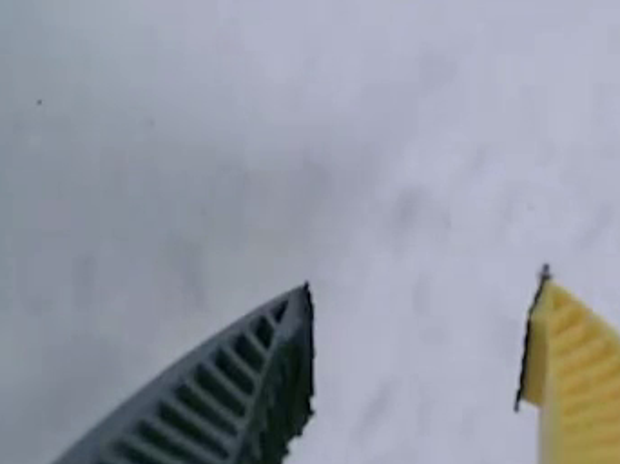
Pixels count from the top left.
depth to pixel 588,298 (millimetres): 156
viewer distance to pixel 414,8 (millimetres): 158
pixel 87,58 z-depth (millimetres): 158
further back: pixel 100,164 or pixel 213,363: pixel 100,164
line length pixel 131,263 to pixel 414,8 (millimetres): 73
